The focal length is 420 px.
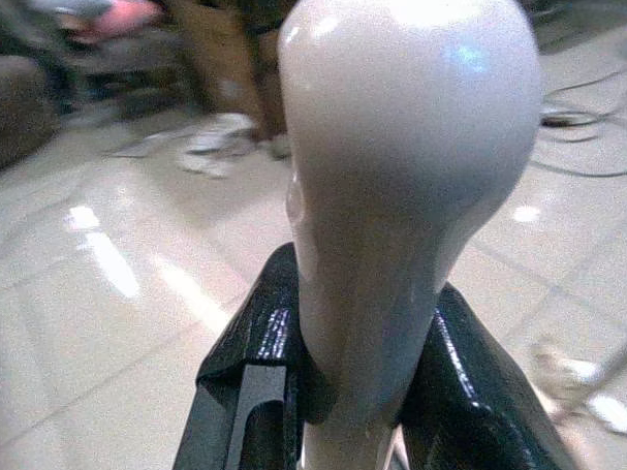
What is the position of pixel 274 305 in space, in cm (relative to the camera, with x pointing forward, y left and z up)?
(6.5, 0.6, -1.1)

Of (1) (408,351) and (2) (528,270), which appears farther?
(2) (528,270)

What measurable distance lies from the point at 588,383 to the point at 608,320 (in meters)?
0.186

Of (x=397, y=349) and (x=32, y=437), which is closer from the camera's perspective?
(x=397, y=349)

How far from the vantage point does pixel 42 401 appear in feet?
2.996

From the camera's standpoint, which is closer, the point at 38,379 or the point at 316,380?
the point at 316,380

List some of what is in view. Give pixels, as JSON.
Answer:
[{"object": "broom handle", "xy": [390, 196]}]

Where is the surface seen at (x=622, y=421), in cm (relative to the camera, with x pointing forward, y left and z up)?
(75.2, -55.3, -33.5)

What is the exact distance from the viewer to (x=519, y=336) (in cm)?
90.1

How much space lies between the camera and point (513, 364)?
0.215 ft

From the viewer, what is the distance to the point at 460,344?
0.062 m

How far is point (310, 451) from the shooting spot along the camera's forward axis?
84mm

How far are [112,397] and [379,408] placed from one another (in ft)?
3.281

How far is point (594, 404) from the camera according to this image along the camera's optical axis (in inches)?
30.41

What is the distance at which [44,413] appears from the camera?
0.892m

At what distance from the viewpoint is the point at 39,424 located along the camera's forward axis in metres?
0.879
